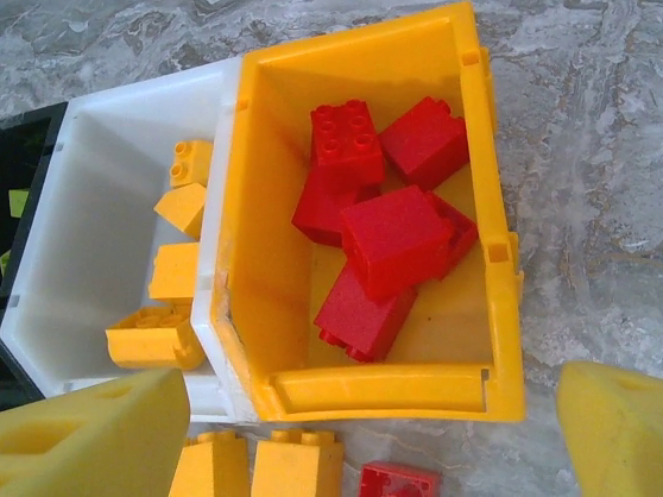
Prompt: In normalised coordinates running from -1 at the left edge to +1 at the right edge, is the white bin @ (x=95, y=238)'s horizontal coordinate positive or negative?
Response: negative

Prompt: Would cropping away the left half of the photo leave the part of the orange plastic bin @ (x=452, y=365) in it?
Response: yes

